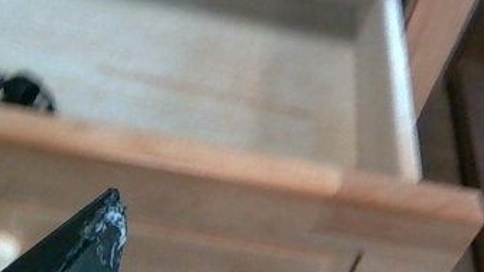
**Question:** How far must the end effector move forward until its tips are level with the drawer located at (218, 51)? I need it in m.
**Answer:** Around 0.285 m forward.

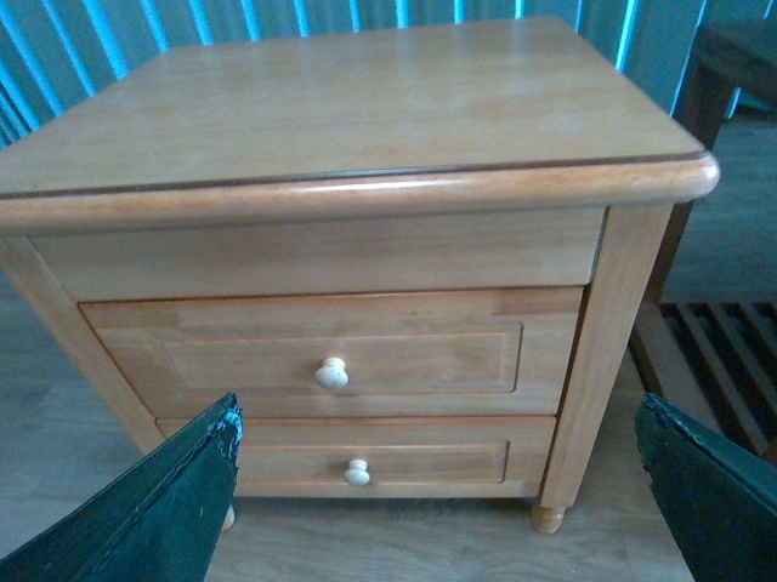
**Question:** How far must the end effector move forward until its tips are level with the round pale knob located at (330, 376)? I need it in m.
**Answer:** Around 0.213 m forward.

